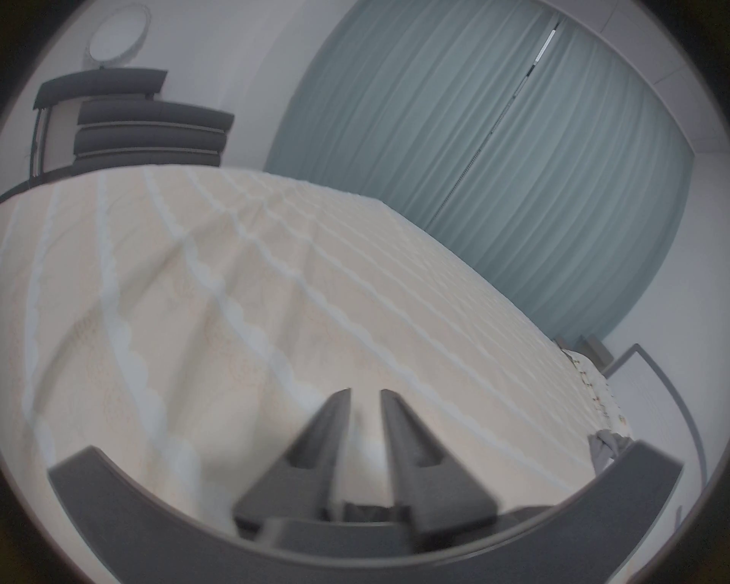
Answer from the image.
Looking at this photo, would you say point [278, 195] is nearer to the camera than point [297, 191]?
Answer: Yes.
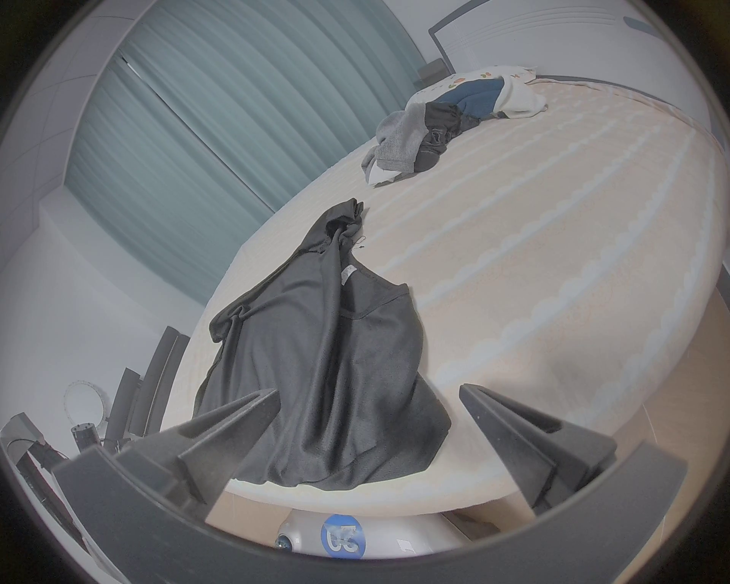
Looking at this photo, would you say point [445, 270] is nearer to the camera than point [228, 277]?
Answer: Yes.
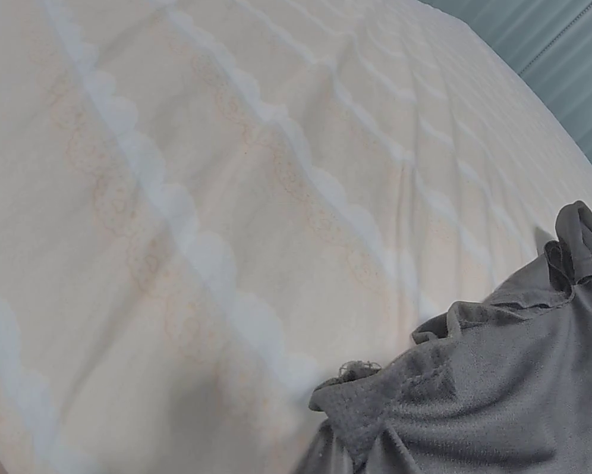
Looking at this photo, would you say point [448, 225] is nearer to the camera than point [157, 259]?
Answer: No.
